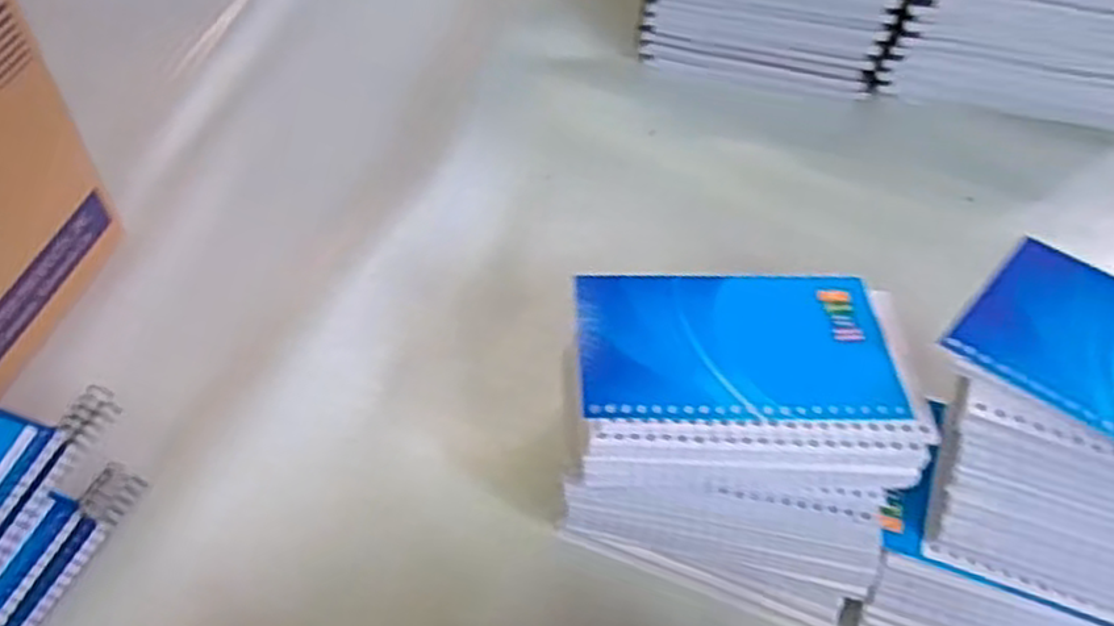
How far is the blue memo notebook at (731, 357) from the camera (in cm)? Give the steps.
Opposite edges: (577, 342), (897, 357)
Real size ≈ 13.8 cm
Apparent size = √((897 - 577)² + (357 - 342)²) = 320 px
Focal length ≈ 880 px
Depth = focal length · real size / apparent size = 880 · 13.8 / 320 = 38.0 cm
